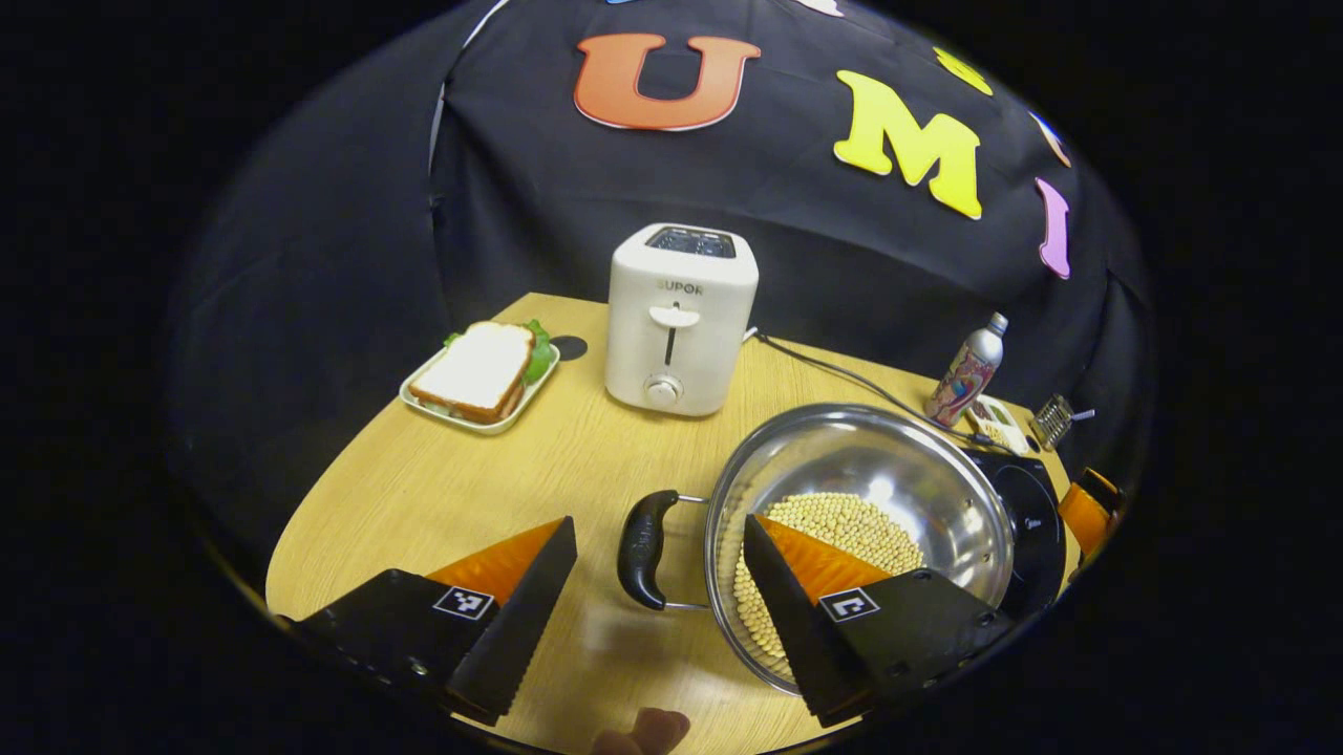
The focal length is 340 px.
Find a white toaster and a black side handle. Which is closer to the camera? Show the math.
White toaster: at (683, 265), depth ~ 23.1 cm
Black side handle: at (641, 538), depth ~ 14.0 cm
Depths: 14.0 < 23.1
Closer: black side handle
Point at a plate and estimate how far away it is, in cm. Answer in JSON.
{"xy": [417, 405], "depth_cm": 24.3}
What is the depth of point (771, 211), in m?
0.457
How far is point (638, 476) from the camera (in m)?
0.247
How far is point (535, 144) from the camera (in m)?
0.395
